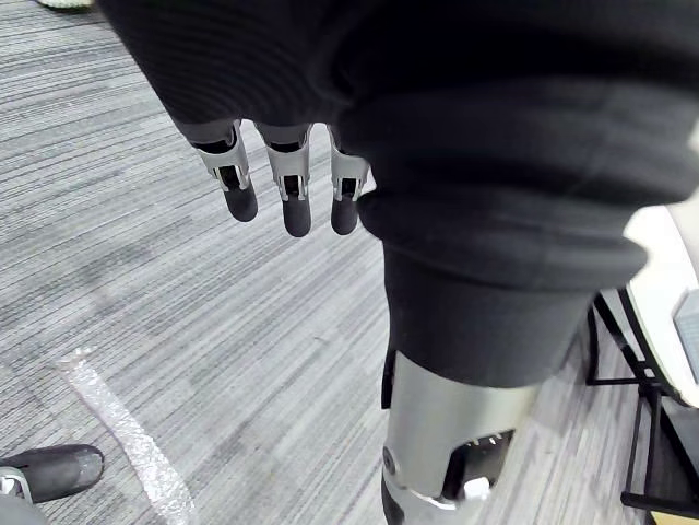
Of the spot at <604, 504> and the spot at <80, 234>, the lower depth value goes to the spot at <80, 234>.
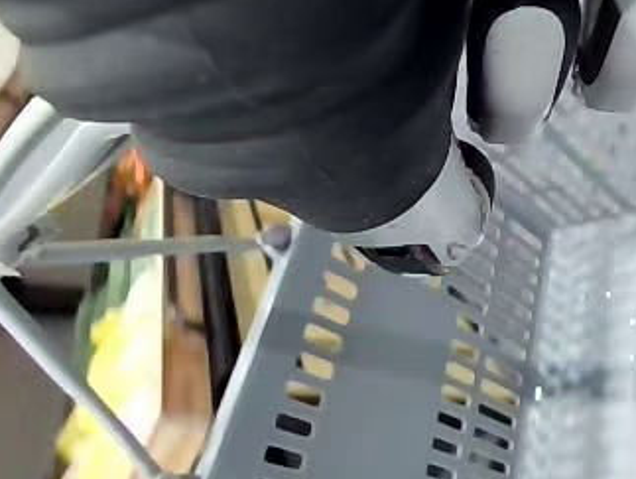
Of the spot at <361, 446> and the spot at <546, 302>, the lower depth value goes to the spot at <361, 446>.
